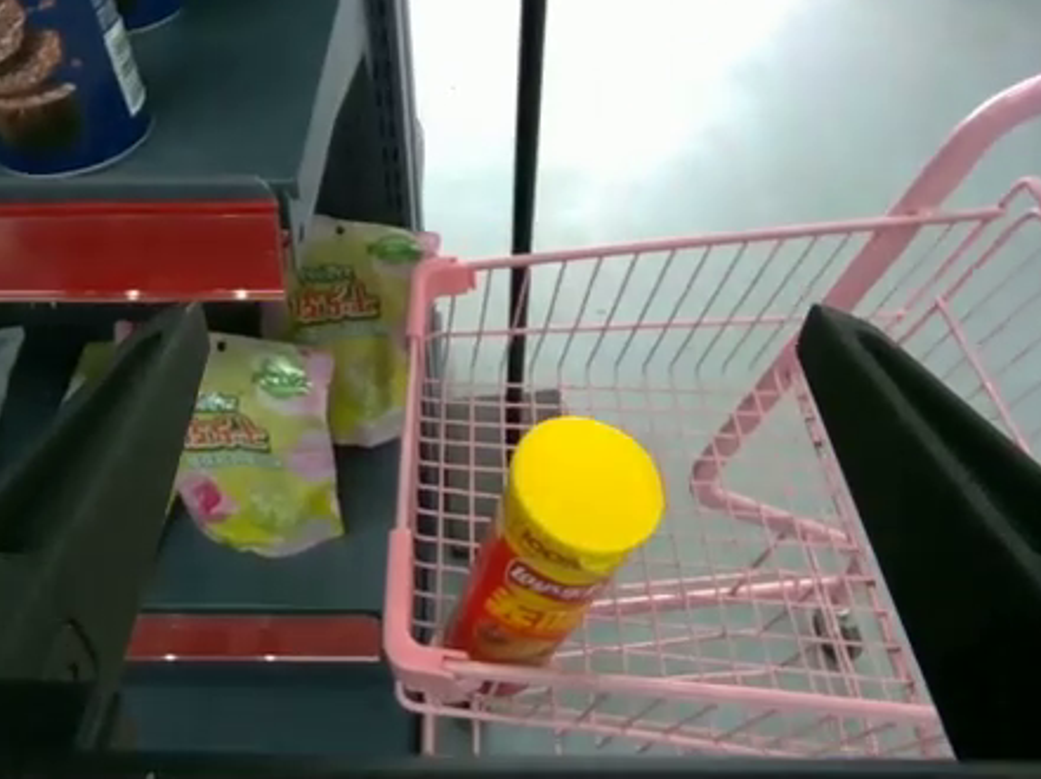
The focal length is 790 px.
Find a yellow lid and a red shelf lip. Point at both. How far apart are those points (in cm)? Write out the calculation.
Yellow lid: at (588, 487), depth ≈ 34.5 cm
Red shelf lip: at (53, 249), depth ≈ 32.2 cm
Offset across the image ≈ 24.5 cm
Depth offset = 34.5 − 32.2 = 2.3 cm
Distance = √(offset across the image² + depth offset²) = √(24.5² + 2.3²) = 24.6 cm
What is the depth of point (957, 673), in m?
0.09
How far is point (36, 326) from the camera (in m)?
0.81
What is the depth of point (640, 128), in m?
1.95
